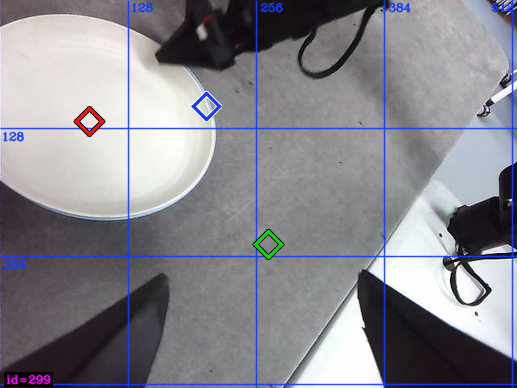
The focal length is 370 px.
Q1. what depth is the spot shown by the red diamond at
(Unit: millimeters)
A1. 336 millimetres

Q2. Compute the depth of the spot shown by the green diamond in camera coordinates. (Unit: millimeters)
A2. 380 millimetres

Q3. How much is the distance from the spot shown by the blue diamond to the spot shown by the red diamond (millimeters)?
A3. 111 millimetres

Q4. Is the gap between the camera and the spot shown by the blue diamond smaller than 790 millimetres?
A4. Yes

